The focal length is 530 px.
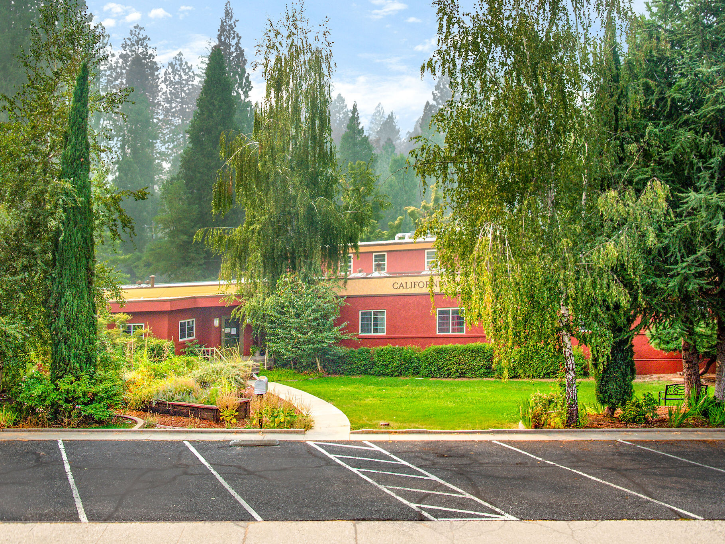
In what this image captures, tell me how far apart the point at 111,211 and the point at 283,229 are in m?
9.97

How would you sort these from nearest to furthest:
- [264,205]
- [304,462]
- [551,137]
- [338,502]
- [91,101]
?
[338,502] < [304,462] < [551,137] < [91,101] < [264,205]

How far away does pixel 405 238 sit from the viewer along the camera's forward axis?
3638cm

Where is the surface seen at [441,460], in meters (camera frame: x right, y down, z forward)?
(1.52, 3.67, 10.31)

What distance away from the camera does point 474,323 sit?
39.7 feet

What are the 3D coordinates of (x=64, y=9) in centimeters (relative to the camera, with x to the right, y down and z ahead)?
(-817, -719, 1427)

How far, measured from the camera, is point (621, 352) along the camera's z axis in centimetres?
1336

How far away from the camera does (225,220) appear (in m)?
44.4

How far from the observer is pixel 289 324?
2304 cm

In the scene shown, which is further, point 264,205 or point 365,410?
point 264,205

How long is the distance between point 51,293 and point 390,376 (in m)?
14.8

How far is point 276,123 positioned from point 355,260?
13067 mm

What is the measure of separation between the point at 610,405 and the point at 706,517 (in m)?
6.00

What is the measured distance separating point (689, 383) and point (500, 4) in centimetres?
1091

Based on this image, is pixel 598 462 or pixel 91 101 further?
pixel 91 101

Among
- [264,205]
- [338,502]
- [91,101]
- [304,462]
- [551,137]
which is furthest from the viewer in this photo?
[264,205]

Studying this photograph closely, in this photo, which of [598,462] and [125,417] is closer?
[598,462]

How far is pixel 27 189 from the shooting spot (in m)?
12.8

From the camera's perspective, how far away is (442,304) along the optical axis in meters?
25.1

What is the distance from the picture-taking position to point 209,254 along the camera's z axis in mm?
45052

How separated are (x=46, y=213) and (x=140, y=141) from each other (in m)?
52.3

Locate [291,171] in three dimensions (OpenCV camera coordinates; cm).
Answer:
(-323, -454, 2387)

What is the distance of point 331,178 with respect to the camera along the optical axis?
25.0 metres
